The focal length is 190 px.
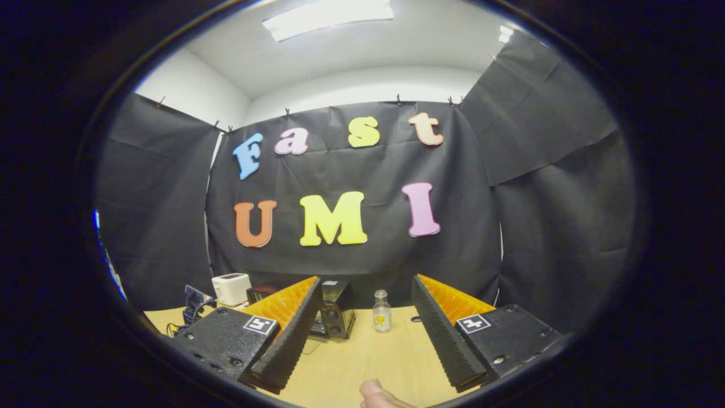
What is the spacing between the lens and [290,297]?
0.11 m

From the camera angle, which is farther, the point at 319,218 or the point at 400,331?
the point at 319,218

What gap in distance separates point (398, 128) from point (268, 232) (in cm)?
101.0

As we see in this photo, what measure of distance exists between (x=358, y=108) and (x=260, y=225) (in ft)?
3.35

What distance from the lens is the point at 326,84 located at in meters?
1.44

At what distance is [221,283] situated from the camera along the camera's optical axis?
60.7cm

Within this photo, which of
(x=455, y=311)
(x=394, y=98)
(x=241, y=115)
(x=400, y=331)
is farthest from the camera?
(x=241, y=115)

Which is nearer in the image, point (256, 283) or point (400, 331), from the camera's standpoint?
point (400, 331)

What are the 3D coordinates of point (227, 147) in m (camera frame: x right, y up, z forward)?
(-1.023, 0.513, 1.001)

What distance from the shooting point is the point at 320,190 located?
941mm

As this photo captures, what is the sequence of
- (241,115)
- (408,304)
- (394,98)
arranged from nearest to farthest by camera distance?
(408,304) → (394,98) → (241,115)

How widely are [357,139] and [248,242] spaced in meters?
0.92

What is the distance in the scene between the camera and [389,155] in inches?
37.56

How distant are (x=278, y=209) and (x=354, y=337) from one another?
2.612ft

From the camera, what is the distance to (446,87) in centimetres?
130.8

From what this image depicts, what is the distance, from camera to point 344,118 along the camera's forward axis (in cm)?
102.0

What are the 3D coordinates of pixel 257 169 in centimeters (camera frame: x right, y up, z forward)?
(-64.5, 26.5, 93.9)

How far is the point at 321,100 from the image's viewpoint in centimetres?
139.5

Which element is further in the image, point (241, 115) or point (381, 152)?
point (241, 115)

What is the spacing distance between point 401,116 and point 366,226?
805 millimetres

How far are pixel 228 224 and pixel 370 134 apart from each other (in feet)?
3.53

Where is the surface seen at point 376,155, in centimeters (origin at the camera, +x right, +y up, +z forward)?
(7.0, 32.4, 95.8)

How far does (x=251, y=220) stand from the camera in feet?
2.92
